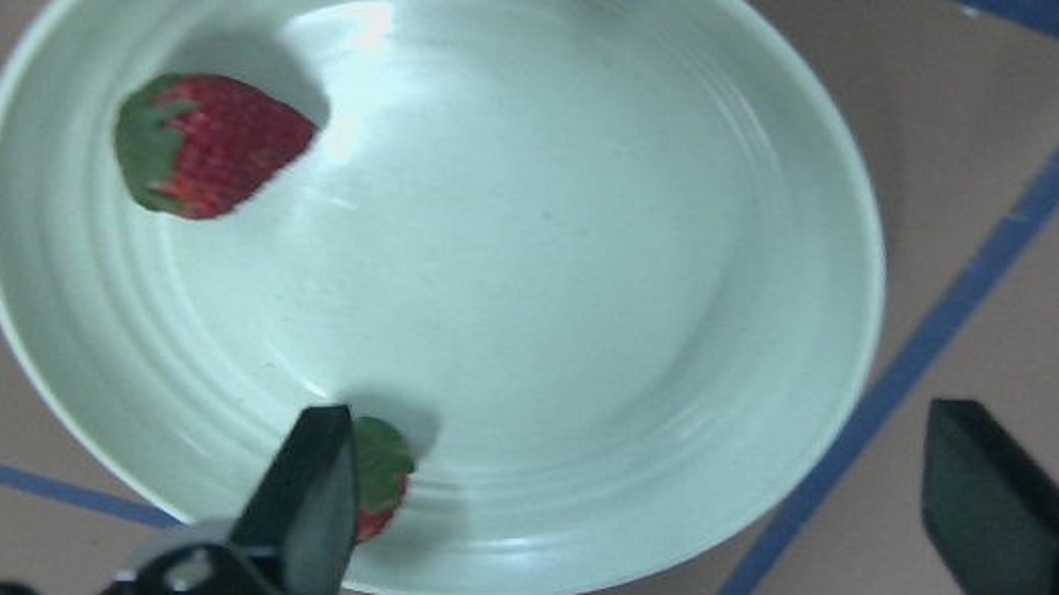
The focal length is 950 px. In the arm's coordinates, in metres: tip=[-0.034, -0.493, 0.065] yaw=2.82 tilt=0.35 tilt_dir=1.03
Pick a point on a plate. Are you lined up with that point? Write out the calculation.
Plate: at (567, 243)
Where the gripper would land: (646, 212)
Gap right in the picture ≈ -0.018 m
Gap up in the picture ≈ -0.009 m
Picture right, in the arm's axes = (cos(yaw), sin(yaw)) = (cos(2.82), sin(2.82)) = (-0.949, 0.316)
Picture up, in the arm's axes = (-sin(yaw), cos(yaw)) = (-0.316, -0.949)
Move = gap right × picture right + gap up × picture up = -0.018 × (-0.949, 0.316) + (-0.009) × (-0.316, -0.949) = (0.020, 0.003) m
New position = tip + move = (-0.034, -0.493) + (0.020, 0.003) = (-0.014, -0.490) m
Length of the move = √(0.020² + 0.003²) = 0.02022 m
Lined up (within 0.02 m)? 0.02022 ≥ 0.02, so no
